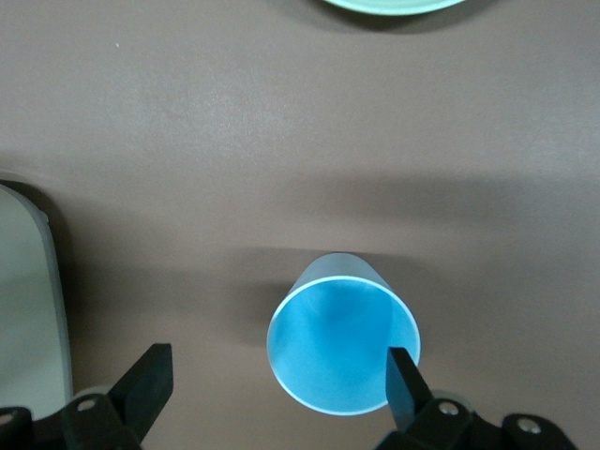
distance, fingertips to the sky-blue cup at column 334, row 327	99 millimetres
